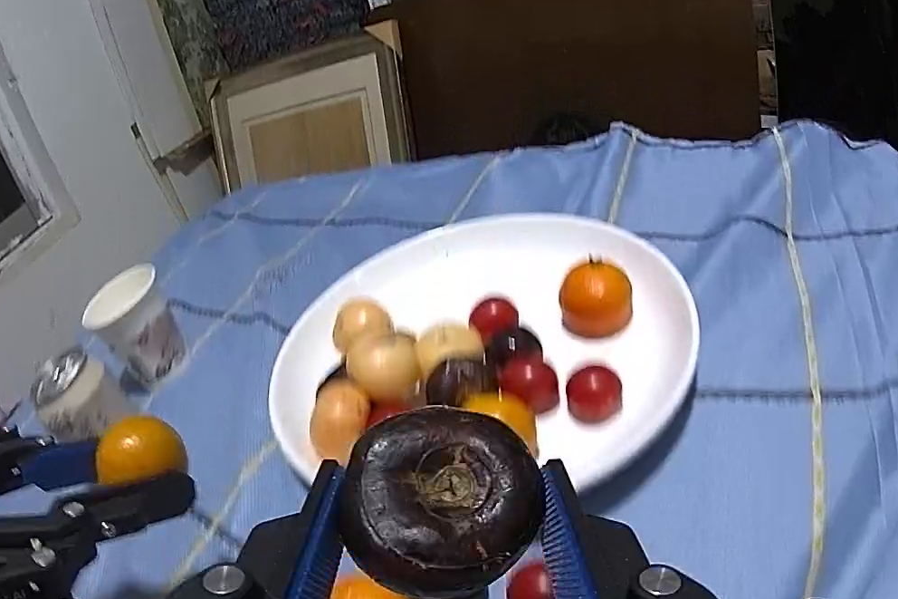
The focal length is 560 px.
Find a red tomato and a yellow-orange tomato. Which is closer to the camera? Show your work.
Red tomato: at (594, 389), depth ≈ 27.3 cm
Yellow-orange tomato: at (594, 294), depth ≈ 31.7 cm
Depths: 27.3 < 31.7
Closer to the camera: red tomato
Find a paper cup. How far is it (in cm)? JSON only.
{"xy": [131, 315], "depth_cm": 37.7}
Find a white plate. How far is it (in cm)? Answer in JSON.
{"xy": [438, 275], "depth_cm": 41.9}
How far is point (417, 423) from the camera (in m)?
0.116
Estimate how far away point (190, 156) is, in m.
1.515
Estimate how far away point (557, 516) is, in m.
0.106
